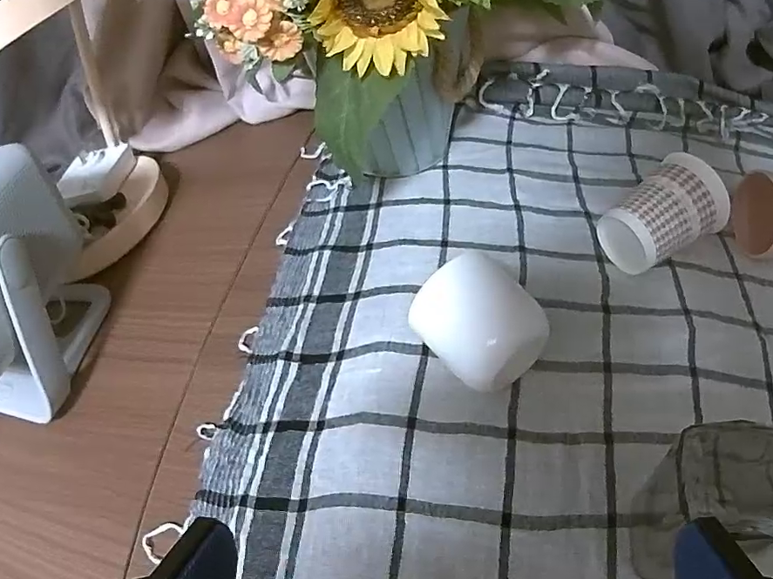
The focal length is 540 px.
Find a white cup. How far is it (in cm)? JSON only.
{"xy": [478, 319], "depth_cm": 29.8}
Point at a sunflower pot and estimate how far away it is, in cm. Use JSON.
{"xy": [396, 122], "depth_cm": 41.5}
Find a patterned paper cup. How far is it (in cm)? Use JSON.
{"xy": [665, 211], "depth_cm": 35.3}
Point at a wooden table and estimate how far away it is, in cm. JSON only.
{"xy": [51, 476], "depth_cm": 31.7}
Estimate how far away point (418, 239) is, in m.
0.42
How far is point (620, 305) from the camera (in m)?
0.37
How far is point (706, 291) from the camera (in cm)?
37.7
